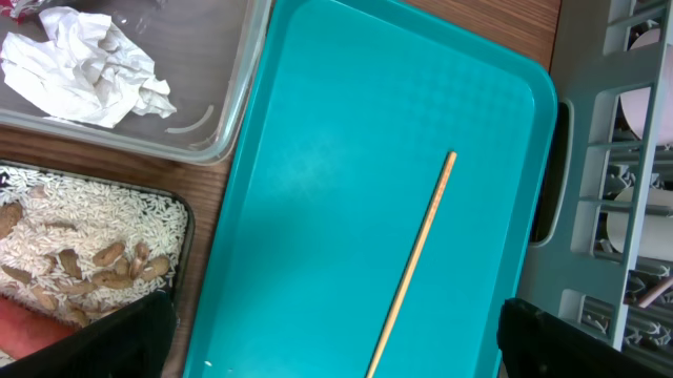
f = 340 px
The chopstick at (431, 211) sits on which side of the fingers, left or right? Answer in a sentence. Measured against the claw, the chopstick at (431, 211) lies right.
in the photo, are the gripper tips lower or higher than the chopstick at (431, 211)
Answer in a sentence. The gripper tips are lower in the photo.
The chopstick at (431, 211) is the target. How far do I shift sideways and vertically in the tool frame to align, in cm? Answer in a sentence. Aligning the claw with the chopstick at (431, 211) in gripper coordinates takes 9.2 centimeters right and 9.4 centimeters down.
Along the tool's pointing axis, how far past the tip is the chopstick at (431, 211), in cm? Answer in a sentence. Projected onto the approach axis, the distance from the fingertips to the chopstick at (431, 211) comes to 22.0 centimeters.
